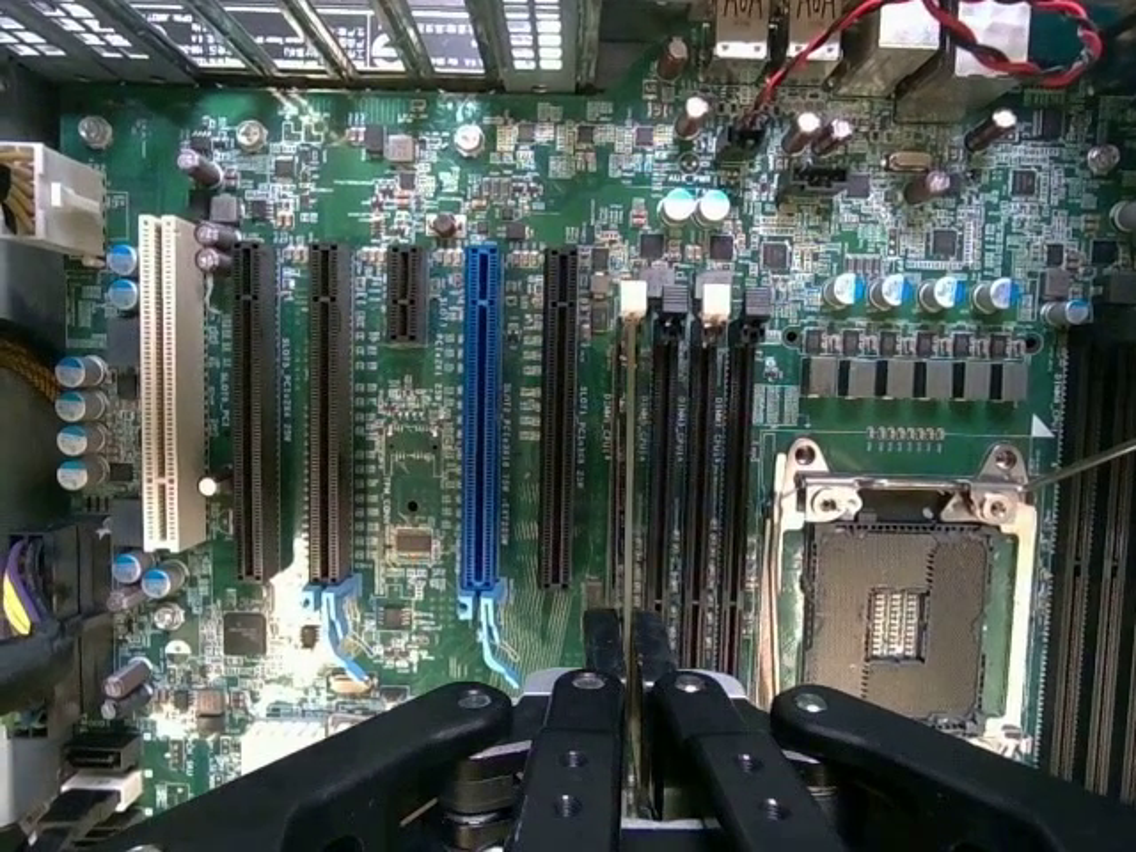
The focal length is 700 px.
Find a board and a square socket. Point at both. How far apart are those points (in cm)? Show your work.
Board: pixel (410, 176), depth ≈ 18.5 cm
Square socket: pixel (900, 613), depth ≈ 19.3 cm
Offset in the image plane ≈ 17.9 cm
Depth offset = 19.3 − 18.5 = 0.8 cm
Straight-line distance = √(offset in the image plane² + depth offset²) = √(17.9² + 0.8²) = 17.9 cm
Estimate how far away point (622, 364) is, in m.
0.185
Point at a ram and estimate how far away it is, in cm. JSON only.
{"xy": [623, 481], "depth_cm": 19.0}
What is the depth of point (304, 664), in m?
0.194
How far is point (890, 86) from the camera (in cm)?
17.6
